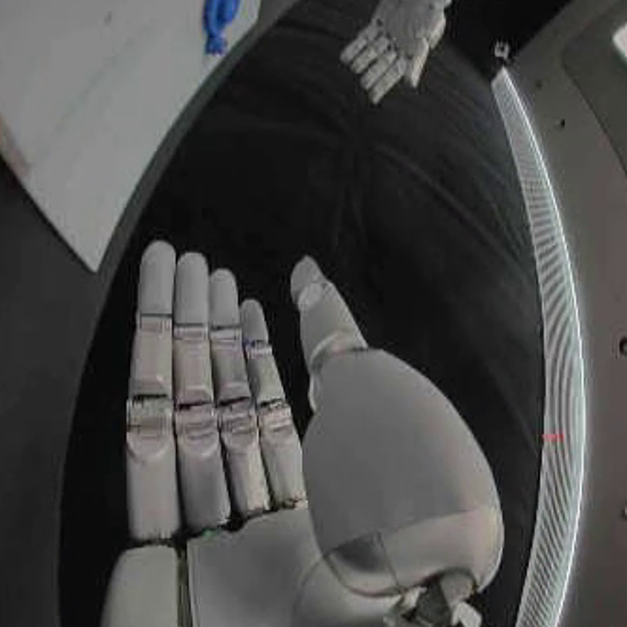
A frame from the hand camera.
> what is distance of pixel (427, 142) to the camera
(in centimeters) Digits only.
119
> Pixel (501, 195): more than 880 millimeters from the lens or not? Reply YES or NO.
YES.
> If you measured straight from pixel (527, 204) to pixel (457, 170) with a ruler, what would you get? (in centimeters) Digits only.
98
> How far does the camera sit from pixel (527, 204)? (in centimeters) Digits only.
160
